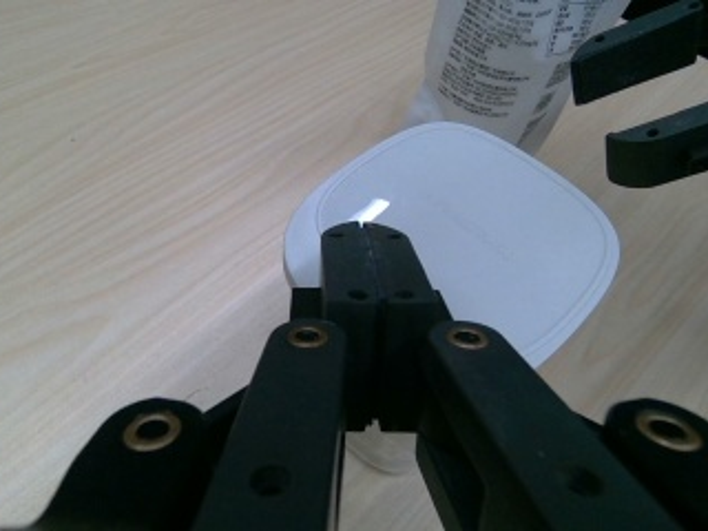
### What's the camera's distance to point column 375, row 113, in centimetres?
The camera is separated from point column 375, row 113 by 33.4 centimetres.

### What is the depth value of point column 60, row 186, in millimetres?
Looking through the camera, point column 60, row 186 is about 264 millimetres away.

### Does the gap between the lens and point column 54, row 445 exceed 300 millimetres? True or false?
False

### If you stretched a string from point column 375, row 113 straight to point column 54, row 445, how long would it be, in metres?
Straight-line distance, point column 375, row 113 to point column 54, row 445: 0.268 metres.

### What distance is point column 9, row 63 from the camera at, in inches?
Point column 9, row 63 has a depth from the camera of 12.5 inches.

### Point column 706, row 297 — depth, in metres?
The z-distance from the camera to point column 706, row 297 is 0.279 metres.

